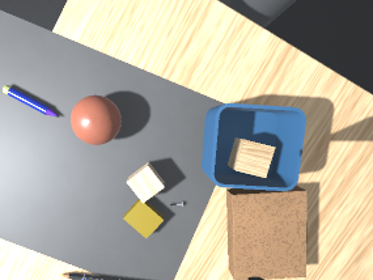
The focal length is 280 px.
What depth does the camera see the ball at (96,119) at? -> 33.6 cm.
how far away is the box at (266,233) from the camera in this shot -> The depth is 40.0 cm.
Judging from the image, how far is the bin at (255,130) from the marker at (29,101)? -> Looks like 32.8 cm.
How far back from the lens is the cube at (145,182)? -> 37.5 cm.
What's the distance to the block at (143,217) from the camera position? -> Close to 39.5 cm.
